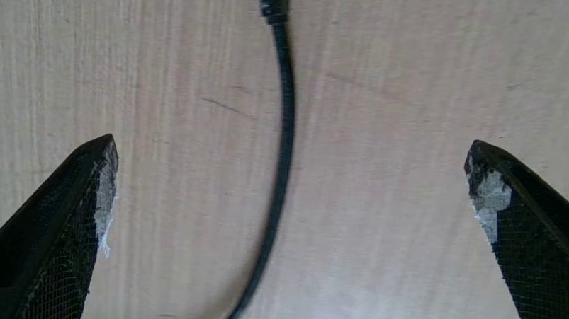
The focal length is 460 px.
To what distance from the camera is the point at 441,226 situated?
190 millimetres

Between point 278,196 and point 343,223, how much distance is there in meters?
0.029

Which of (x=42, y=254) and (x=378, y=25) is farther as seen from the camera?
(x=378, y=25)

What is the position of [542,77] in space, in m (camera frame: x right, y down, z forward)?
(0.089, -0.028, 0.168)

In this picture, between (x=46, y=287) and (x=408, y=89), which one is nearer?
(x=46, y=287)

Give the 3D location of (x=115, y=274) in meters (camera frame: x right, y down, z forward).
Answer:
(-0.079, 0.053, 0.209)

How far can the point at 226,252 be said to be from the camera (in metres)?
0.202

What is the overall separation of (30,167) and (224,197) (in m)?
0.085

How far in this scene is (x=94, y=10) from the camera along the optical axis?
0.169 metres

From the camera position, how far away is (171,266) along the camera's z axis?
0.205 meters

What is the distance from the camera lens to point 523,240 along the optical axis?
0.097m

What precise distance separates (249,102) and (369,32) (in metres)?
0.050

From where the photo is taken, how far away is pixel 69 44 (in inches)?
6.82

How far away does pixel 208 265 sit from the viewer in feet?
0.671

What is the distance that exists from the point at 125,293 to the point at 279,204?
88mm

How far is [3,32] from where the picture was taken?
17.3cm

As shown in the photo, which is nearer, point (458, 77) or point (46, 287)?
point (46, 287)

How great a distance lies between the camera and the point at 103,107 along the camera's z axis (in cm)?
18.1

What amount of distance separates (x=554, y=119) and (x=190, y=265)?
155mm

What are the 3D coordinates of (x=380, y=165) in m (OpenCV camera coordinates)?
(0.036, 0.002, 0.183)

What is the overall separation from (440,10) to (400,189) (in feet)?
0.222
